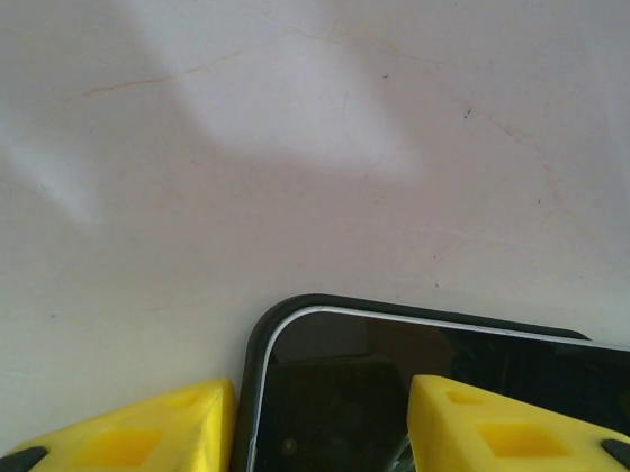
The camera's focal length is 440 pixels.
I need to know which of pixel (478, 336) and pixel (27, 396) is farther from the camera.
pixel (478, 336)

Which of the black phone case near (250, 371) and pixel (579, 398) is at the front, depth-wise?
the black phone case near (250, 371)

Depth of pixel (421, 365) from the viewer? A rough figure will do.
~106 mm

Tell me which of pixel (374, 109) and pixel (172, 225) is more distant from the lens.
pixel (374, 109)

